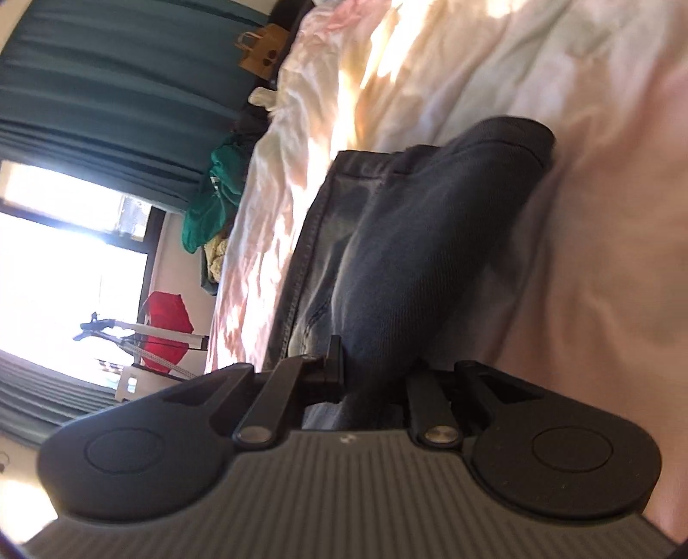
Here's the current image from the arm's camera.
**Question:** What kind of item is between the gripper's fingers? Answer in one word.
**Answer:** Garment

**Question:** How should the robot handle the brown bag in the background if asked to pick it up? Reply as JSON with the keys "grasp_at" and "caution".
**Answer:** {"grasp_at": "the handle", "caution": "lift slowly, as the bag may tear or have things in it"}

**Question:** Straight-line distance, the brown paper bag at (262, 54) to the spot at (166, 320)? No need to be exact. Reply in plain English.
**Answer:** In the real scene, the brown paper bag at (262, 54) and the spot at (166, 320) are separated by 4 ft, point to point.

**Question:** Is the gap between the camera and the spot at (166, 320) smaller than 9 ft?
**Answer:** yes

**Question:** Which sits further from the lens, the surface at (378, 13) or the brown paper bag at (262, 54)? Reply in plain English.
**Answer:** Comparing how far the brown paper bag at (262, 54) and the surface at (378, 13) are from the camera, the farther is the brown paper bag at (262, 54).

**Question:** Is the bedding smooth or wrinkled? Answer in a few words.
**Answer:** Wrinkled and rumpled

